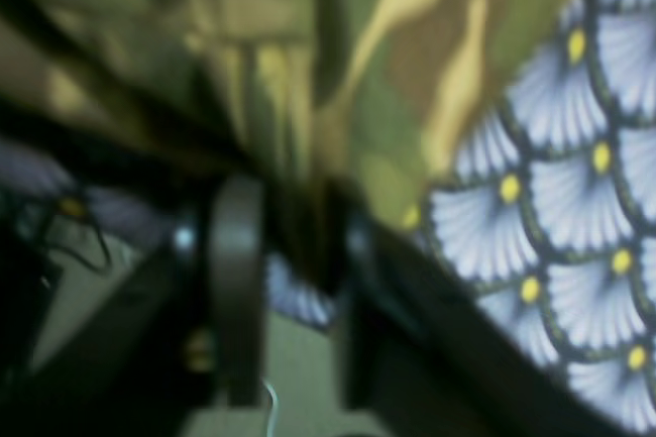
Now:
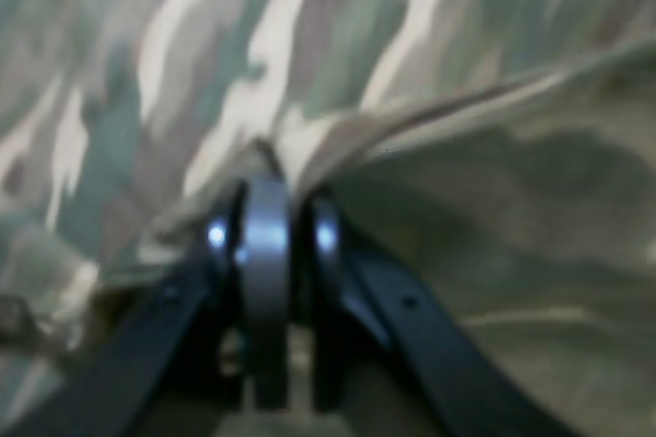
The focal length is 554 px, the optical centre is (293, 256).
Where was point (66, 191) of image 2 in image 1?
out of view
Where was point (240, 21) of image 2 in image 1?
out of view
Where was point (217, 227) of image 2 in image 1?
on the gripper
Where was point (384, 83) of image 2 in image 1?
out of view
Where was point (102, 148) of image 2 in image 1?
out of view
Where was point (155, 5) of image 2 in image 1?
out of view
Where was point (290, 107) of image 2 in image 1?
out of view
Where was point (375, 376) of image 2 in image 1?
on the gripper
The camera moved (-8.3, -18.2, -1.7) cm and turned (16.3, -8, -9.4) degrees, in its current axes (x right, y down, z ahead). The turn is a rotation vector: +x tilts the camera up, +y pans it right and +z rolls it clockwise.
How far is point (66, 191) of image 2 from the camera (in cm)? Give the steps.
In image 1: out of view, so can't triangulate
Depth ≈ 18.2 cm
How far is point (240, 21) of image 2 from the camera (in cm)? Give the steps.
In image 1: out of view, so can't triangulate
Depth ≈ 18.5 cm
